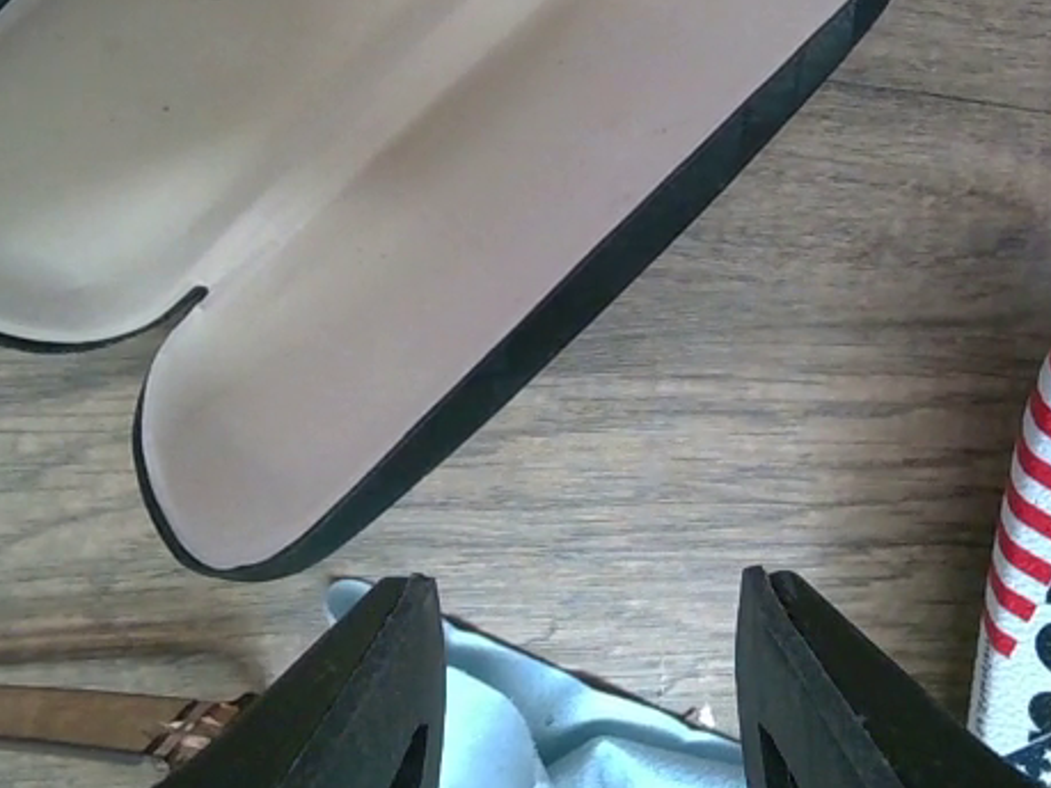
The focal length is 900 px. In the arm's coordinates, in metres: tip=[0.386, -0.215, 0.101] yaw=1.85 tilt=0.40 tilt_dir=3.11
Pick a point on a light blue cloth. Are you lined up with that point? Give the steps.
Light blue cloth: at (555, 761)
Going straight down, the gripper lands at: (535, 445)
Offset right in the picture ~ 0.003 m
Offset up in the picture ~ -0.067 m
Picture right, in the arm's axes = (cos(yaw), sin(yaw)) = (cos(1.85), sin(1.85)) = (-0.276, 0.961)
Picture up, in the arm's axes = (-sin(yaw), cos(yaw)) = (-0.961, -0.276)
Move = offset right * picture right + offset up * picture up = 0.003 * (-0.276, 0.961) + (-0.067) * (-0.961, -0.276) = (0.064, 0.021) m
Goal = tip + move = (0.386, -0.215) + (0.064, 0.021) = (0.450, -0.194) m
Distance to move = sqrt(0.064**2 + 0.021**2) = 0.067 m
Lined up (within 0.02 m)? 0.067 >= 0.02, so no
